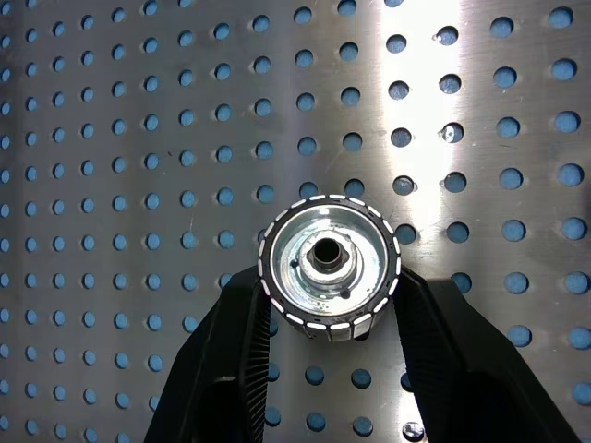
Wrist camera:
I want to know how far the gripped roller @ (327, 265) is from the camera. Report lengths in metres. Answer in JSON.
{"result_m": 0.09}
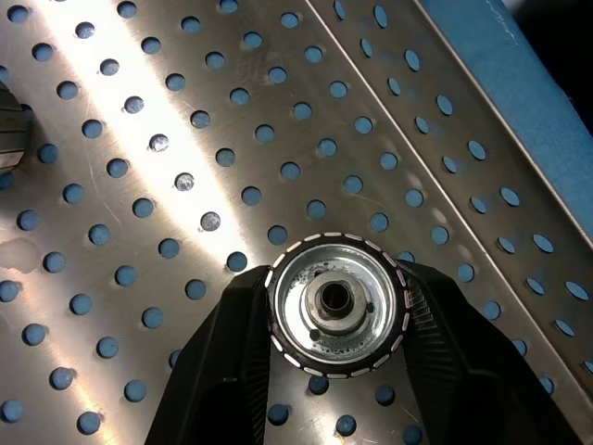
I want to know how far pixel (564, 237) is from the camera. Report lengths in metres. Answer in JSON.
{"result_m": 0.13}
